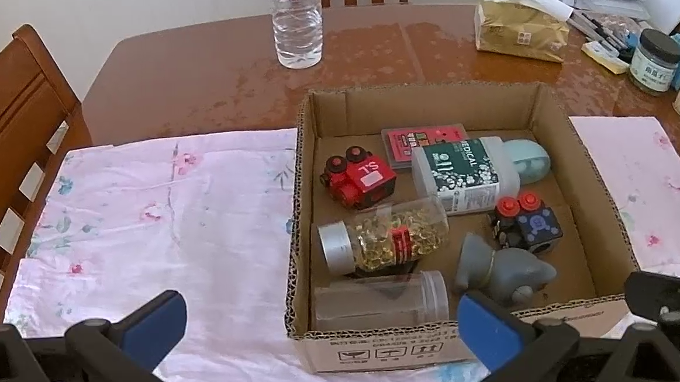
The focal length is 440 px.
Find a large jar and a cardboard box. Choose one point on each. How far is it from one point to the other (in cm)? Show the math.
Large jar: pixel (393, 233), depth: about 30.0 cm
Cardboard box: pixel (592, 260), depth: about 31.7 cm
Offset in the image plane: about 18.2 cm
Depth offset = 31.7 - 30.0 = 1.7 cm
Straight-line distance = sqrt(offset in the image plane^2 + depth offset^2) = sqrt(18.2^2 + 1.7^2) = 18.3 cm
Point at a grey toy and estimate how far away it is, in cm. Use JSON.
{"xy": [510, 275], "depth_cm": 28.0}
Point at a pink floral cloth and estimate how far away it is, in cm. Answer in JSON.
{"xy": [192, 215], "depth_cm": 40.8}
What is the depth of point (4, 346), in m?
0.072
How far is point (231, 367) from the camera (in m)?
0.310
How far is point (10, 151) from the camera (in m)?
0.478
